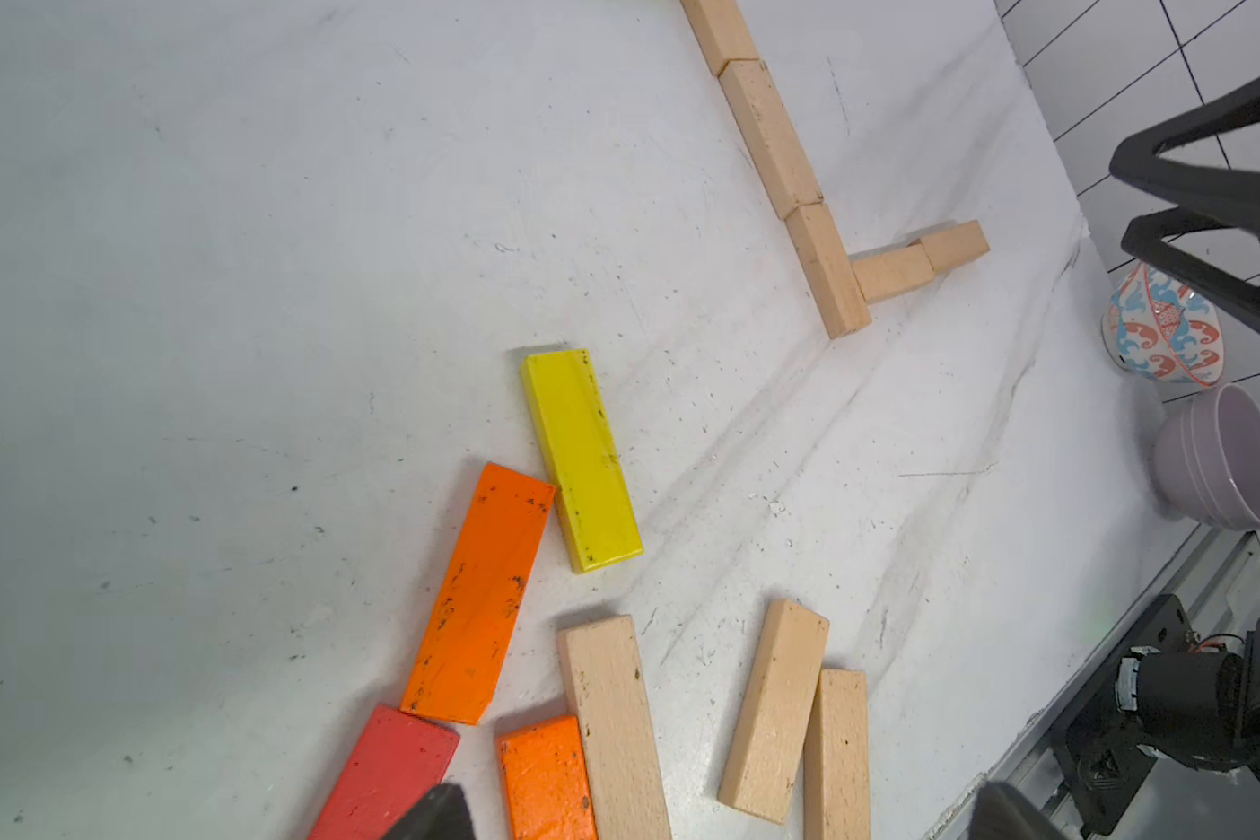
The orange block at (453, 683) is approximately 1.1 inches in width.
The yellow block at (579, 448) is approximately 1.2 inches in width.
At its longest, the yellow block at (579, 448) measures roughly 3.5 inches.
Of the red block at (405, 750) and the yellow block at (579, 448), the one with the larger depth is the yellow block.
